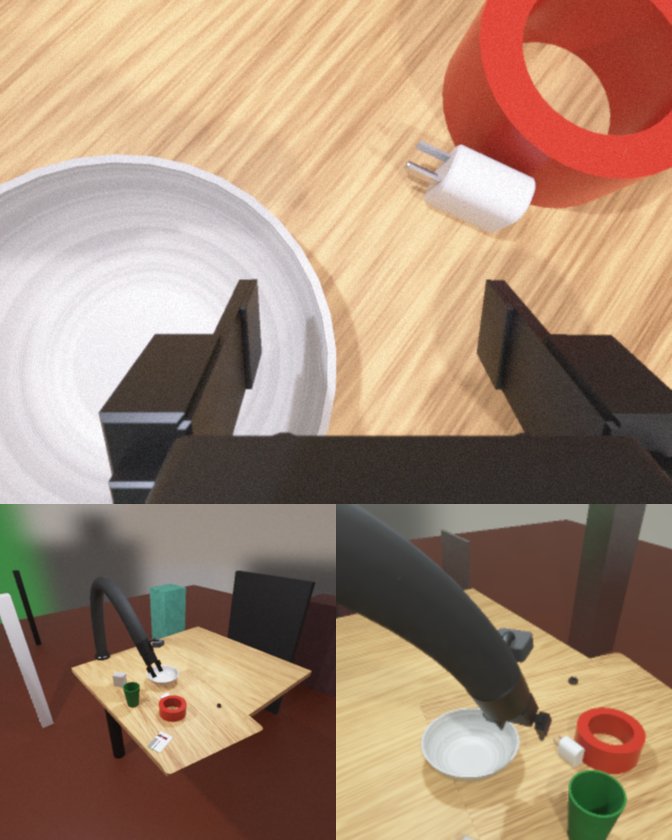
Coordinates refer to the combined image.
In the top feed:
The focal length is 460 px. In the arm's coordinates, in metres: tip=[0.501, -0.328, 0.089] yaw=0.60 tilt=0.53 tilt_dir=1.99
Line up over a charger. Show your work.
Charger: at (474, 187)
Where the gripper would land: (334, 322)
Gap right in the picture ≈ 0.056 m
Gap up in the picture ≈ 0.057 m
Picture right, in the arm's axes = (cos(yaw), sin(yaw)) = (cos(0.60), sin(0.60)) = (0.825, 0.565)
Picture up, in the arm's axes = (-sin(yaw), cos(yaw)) = (-0.565, 0.825)
Move = gap right * picture right + gap up * picture up = 0.056 * (0.825, 0.565) + 0.057 * (-0.565, 0.825) = (0.014, 0.079) m
Goal = tip + move = (0.501, -0.328) + (0.014, 0.079) = (0.515, -0.249) m
Length of the move = sqrt(0.014^2 + 0.079^2) = 0.080 m
Lined up already (within 0.02 m)? 0.080 >= 0.02, so no
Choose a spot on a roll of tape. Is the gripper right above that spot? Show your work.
Roll of tape: at (531, 129)
Where the gripper would land: (334, 322)
Gap right in the picture ≈ 0.077 m
Gap up in the picture ≈ 0.079 m
Picture right, in the arm's axes = (cos(yaw), sin(yaw)) = (cos(0.60), sin(0.60)) = (0.825, 0.565)
Picture up, in the arm's axes = (-sin(yaw), cos(yaw)) = (-0.565, 0.825)
Move = gap right * picture right + gap up * picture up = 0.077 * (0.825, 0.565) + 0.079 * (-0.565, 0.825) = (0.019, 0.109) m
Goal = tip + move = (0.501, -0.328) + (0.019, 0.109) = (0.520, -0.219) m
Length of the move = sqrt(0.019^2 + 0.109^2) = 0.111 m
Lined up (within 0.02 m)? 0.111 >= 0.02, so no
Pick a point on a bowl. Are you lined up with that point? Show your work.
Bowl: at (127, 283)
Where the gripper would land: (334, 322)
Gap right in the picture ≈ -0.094 m
Gap up in the picture ≈ 0.017 m
Picture right, in the arm's axes = (cos(yaw), sin(yaw)) = (cos(0.60), sin(0.60)) = (0.825, 0.565)
Picture up, in the arm's axes = (-sin(yaw), cos(yaw)) = (-0.565, 0.825)
Move = gap right * picture right + gap up * picture up = -0.094 * (0.825, 0.565) + 0.017 * (-0.565, 0.825) = (-0.087, -0.039) m
Goal = tip + move = (0.501, -0.328) + (-0.087, -0.039) = (0.414, -0.367) m
Length of the move = sqrt((-0.087)^2 + (-0.039)^2) = 0.095 m
Lined up (within 0.02 m)? 0.095 >= 0.02, so no
